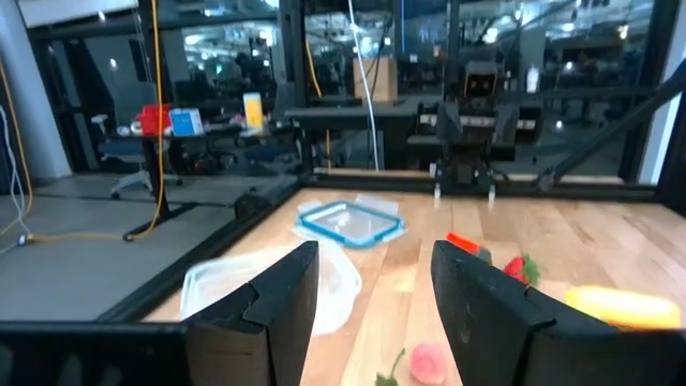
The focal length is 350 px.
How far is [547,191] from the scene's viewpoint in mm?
685

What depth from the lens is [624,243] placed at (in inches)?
19.84

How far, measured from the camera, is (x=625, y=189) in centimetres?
67.2

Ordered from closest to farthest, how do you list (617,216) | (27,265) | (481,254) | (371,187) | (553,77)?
(481,254) → (617,216) → (371,187) → (27,265) → (553,77)

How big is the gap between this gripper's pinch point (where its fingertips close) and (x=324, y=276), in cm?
30.2

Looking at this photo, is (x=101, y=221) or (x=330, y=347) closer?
(x=330, y=347)

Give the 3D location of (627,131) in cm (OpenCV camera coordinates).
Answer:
(50.3, -11.7, 61.5)

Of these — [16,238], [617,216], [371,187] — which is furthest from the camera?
[16,238]

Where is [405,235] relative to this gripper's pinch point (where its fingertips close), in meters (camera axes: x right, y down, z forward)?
(0.087, 0.044, 0.458)

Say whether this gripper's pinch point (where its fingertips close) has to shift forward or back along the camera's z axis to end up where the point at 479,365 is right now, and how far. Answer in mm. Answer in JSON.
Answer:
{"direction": "back", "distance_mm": 33}

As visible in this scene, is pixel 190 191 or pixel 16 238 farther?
pixel 190 191

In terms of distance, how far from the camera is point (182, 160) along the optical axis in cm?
403.2

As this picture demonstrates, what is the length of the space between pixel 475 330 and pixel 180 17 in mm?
4353

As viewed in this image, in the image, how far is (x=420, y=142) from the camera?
41.58 inches

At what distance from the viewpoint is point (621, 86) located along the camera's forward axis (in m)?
3.016

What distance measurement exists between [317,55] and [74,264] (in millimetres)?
2410

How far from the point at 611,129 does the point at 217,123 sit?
2224 millimetres

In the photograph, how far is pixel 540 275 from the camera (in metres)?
0.438

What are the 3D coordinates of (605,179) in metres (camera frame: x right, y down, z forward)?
(0.556, -0.037, 0.739)

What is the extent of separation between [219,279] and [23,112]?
4.962m

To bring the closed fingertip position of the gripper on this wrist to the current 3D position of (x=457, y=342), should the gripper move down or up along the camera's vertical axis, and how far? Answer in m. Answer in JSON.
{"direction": "down", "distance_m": 0.018}

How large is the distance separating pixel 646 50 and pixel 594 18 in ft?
1.640

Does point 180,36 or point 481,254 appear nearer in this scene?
point 481,254

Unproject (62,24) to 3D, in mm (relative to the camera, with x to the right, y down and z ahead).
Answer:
(-3089, -1880, 3746)

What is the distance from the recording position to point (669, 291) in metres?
0.396

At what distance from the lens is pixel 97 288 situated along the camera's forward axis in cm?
194.3

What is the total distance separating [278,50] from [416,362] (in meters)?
3.706
